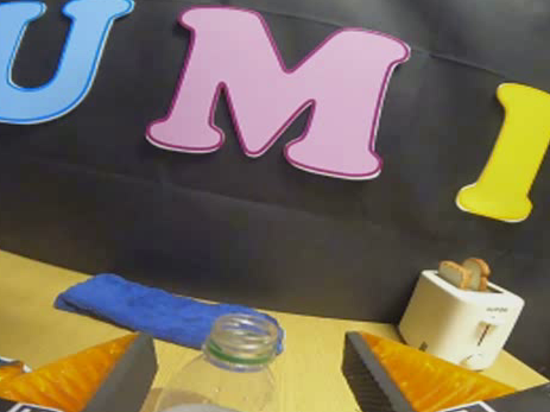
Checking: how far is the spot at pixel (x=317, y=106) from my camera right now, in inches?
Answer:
27in
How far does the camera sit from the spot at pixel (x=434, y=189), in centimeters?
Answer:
73cm
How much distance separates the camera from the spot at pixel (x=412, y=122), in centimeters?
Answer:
70cm
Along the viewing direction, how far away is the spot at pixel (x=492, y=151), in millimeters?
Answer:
722mm
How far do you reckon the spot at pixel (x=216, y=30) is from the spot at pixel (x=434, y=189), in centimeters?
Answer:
54cm
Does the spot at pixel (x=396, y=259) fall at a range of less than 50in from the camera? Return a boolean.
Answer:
true
